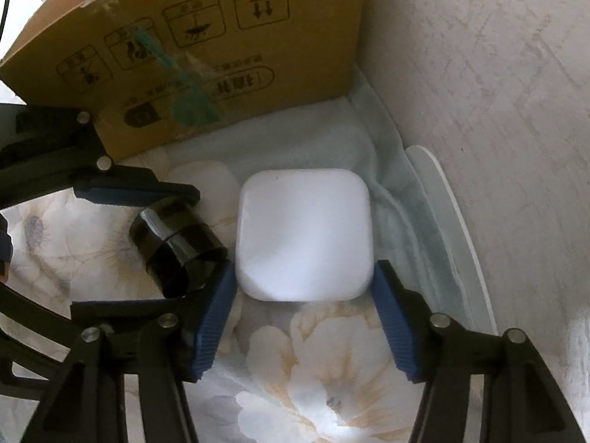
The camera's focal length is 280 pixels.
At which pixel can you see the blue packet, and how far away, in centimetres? I'd need a view that shows the blue packet, and this one doesn't.
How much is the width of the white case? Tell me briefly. About 5.9 centimeters, judging by the image.
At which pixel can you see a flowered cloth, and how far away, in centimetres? (324, 375), 10.5 centimeters
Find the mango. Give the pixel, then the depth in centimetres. I don't see a mango.
